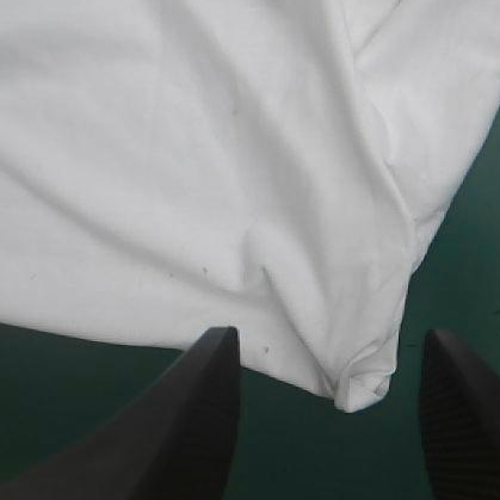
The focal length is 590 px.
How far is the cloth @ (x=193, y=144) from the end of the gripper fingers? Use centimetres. approx. 19 centimetres
